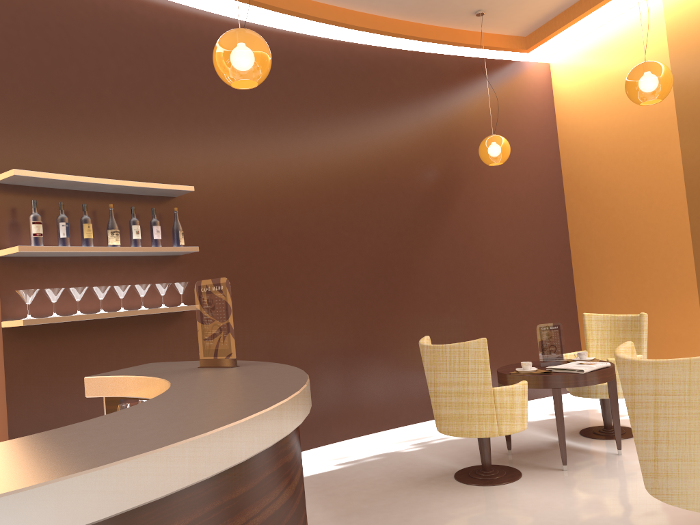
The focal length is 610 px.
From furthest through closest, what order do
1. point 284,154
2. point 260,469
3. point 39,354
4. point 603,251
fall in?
point 603,251 → point 284,154 → point 39,354 → point 260,469

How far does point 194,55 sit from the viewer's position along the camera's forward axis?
4.85m

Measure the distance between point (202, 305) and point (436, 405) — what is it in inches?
81.1

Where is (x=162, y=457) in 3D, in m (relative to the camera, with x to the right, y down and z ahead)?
(-0.39, 0.40, 1.25)

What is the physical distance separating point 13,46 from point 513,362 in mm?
5192

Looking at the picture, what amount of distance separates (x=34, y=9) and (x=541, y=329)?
4269mm

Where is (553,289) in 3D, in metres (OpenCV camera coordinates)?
(2.23, 0.30, 6.65)

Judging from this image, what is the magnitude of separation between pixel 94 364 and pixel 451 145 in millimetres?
4030

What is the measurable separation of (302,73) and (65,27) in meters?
2.05

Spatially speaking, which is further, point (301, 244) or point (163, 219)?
point (301, 244)

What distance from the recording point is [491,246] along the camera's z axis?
6384mm

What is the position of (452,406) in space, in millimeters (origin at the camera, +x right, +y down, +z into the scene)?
(697, 982, 4137)

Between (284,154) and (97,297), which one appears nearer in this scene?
(97,297)

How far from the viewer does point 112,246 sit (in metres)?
4.04

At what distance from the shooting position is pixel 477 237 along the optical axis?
6.32 m

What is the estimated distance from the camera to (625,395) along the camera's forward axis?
9.29 ft

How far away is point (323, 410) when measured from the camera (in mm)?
5289

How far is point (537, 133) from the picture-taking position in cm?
675

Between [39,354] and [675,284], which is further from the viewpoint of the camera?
[675,284]

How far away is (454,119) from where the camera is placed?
6.33 meters

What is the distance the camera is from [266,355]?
501 centimetres

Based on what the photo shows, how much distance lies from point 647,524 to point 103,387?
2931 millimetres

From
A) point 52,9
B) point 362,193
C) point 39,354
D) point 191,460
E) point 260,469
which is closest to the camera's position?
point 191,460
